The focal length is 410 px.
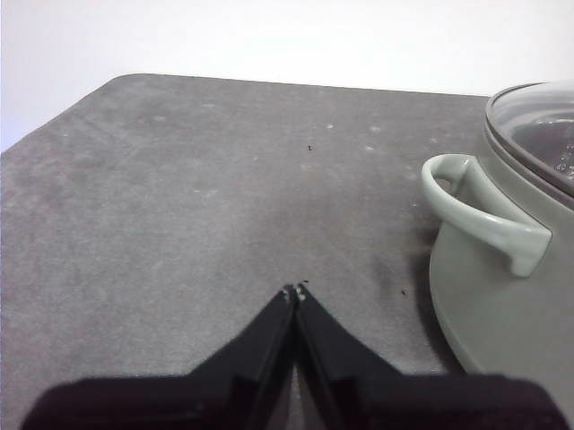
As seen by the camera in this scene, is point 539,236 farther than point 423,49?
No

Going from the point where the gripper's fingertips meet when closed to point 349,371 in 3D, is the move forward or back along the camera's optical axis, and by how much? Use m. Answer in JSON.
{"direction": "back", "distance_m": 0.054}

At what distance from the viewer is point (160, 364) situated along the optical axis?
0.243 metres

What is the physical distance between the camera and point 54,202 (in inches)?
14.85

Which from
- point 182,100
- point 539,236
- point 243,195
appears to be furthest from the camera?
point 182,100

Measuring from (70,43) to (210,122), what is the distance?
35.7 cm

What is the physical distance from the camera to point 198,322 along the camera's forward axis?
0.270 meters

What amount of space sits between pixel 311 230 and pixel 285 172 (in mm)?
111

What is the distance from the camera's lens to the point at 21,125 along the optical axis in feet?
2.602

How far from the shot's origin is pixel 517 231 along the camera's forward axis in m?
0.176

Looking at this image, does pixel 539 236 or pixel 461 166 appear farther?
pixel 461 166

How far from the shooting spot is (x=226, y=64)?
72.5 centimetres

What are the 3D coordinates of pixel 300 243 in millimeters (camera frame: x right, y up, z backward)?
(5, -24, -346)

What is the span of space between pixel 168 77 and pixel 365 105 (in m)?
0.357

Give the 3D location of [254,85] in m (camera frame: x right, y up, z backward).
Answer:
(-0.069, 0.229, -0.715)

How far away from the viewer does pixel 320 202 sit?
1.317 ft

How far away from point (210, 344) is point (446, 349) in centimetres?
15.0

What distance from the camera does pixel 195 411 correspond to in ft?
0.171

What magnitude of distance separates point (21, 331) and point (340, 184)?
304 millimetres

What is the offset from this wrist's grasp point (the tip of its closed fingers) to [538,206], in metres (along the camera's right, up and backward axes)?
(0.104, 0.031, -0.041)

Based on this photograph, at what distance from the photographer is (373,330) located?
0.272 metres

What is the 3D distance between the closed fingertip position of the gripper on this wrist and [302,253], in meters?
0.202

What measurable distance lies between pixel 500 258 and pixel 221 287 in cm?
18.6

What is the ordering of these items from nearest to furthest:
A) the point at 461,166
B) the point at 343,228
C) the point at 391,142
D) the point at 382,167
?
1. the point at 461,166
2. the point at 343,228
3. the point at 382,167
4. the point at 391,142

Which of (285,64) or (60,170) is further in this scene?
(285,64)

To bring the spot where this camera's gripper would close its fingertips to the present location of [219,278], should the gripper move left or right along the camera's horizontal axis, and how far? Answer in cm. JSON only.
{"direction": "left", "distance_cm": 5.6}

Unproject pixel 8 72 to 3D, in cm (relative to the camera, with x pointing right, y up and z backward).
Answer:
(-51.8, 26.1, -73.9)
